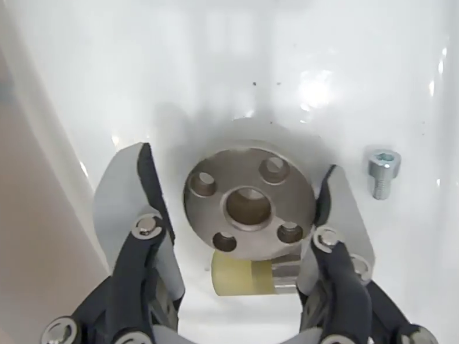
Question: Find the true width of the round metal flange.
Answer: approximately 2.2 in

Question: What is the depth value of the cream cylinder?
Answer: approximately 5.5 in

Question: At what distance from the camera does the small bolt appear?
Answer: approximately 4.5 in

